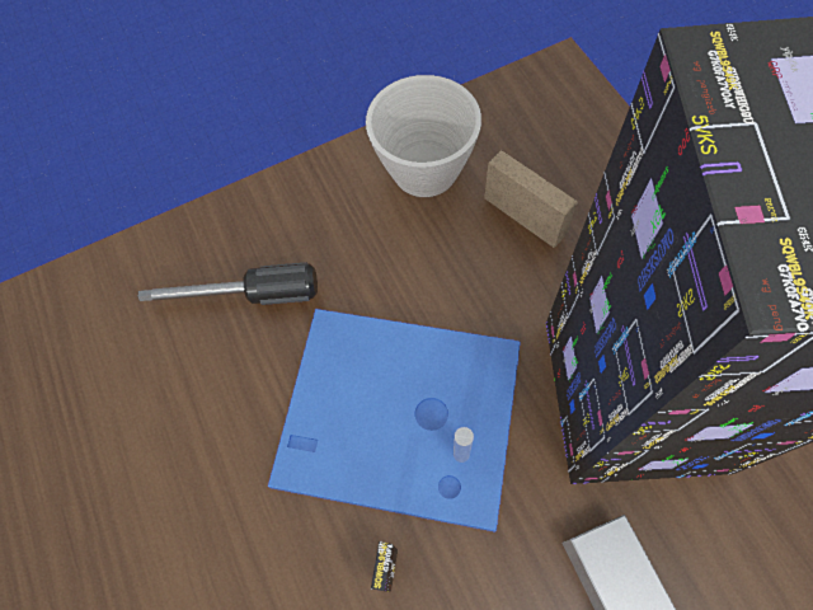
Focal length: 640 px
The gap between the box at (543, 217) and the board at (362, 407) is 82 millimetres.
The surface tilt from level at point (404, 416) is 0°.
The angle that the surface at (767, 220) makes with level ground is 0°.
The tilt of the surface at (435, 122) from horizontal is 74°.
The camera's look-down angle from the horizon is 66°.
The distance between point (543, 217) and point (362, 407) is 182 millimetres.
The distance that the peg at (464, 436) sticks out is 50 millimetres.
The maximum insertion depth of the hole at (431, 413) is 5 millimetres.
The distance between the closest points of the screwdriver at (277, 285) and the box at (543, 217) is 141 millimetres.
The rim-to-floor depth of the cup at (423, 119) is 57 millimetres.
